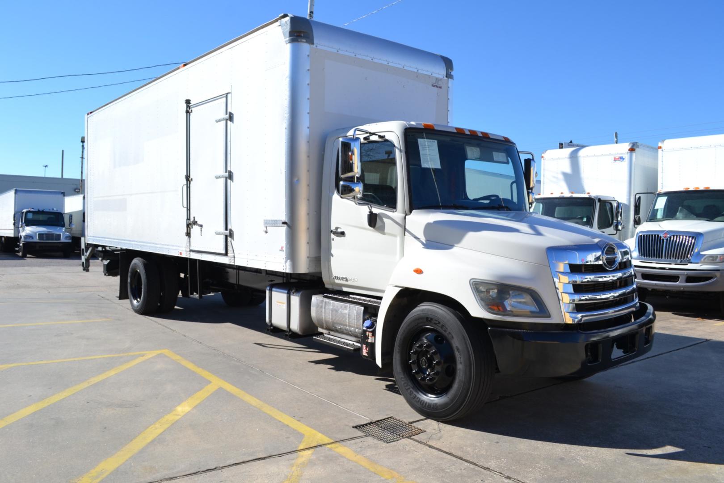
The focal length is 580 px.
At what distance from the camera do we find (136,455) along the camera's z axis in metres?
4.25

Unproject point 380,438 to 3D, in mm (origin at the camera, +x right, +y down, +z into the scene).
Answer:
(145, 1581, 4633)

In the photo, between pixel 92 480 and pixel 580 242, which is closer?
pixel 92 480

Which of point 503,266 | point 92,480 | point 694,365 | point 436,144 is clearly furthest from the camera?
point 694,365

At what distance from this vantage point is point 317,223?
253 inches

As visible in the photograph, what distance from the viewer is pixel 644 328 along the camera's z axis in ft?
16.5

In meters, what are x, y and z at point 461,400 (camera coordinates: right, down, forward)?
(0.80, 1.29, 4.67)

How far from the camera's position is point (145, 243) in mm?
9805

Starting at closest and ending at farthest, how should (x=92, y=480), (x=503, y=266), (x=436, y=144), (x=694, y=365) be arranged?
1. (x=92, y=480)
2. (x=503, y=266)
3. (x=436, y=144)
4. (x=694, y=365)

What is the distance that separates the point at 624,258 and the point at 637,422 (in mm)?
1455

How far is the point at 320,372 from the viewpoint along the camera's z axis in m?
6.60

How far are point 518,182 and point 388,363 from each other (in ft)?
7.87

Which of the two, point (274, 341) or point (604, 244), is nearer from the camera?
point (604, 244)

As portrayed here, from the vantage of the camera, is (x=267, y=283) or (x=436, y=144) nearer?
(x=436, y=144)

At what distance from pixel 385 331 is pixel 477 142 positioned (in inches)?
87.5

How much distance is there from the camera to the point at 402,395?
5.43 meters

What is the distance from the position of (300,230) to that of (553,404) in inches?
124

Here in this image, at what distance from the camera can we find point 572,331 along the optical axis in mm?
4508

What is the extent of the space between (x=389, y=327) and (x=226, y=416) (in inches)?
65.8

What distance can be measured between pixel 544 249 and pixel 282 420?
2.63 metres

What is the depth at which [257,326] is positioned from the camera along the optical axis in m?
9.45

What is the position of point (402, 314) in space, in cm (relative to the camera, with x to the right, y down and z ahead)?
(39, 69, 549)

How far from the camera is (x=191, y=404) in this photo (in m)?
5.42
